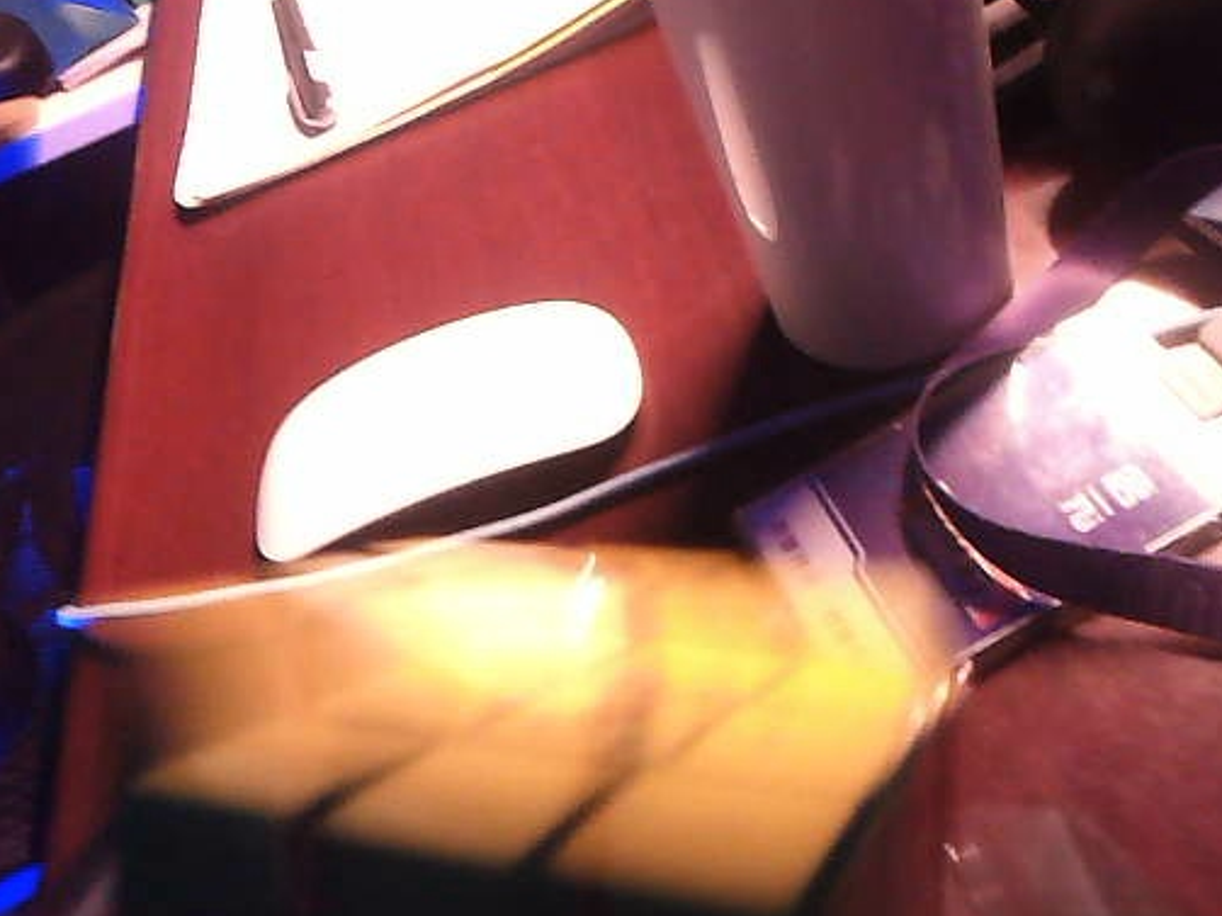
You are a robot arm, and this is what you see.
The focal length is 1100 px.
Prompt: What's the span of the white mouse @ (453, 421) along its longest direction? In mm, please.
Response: about 114mm

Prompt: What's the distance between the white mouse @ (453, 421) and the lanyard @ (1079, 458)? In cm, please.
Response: about 16.2cm

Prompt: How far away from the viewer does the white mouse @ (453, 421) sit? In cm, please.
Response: about 30.0cm

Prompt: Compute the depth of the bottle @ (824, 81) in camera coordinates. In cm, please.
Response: about 21.5cm

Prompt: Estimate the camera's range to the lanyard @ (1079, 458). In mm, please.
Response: about 243mm

